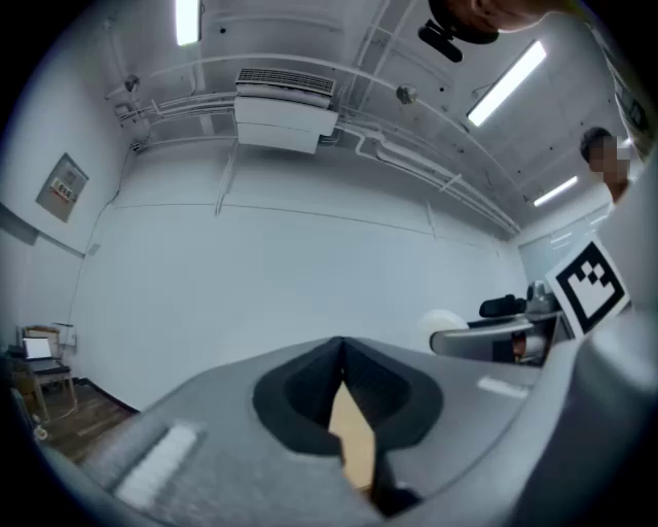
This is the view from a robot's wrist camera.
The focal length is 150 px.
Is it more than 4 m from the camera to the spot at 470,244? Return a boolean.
false
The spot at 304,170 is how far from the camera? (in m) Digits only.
1.51
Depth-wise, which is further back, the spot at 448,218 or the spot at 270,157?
spot at 448,218
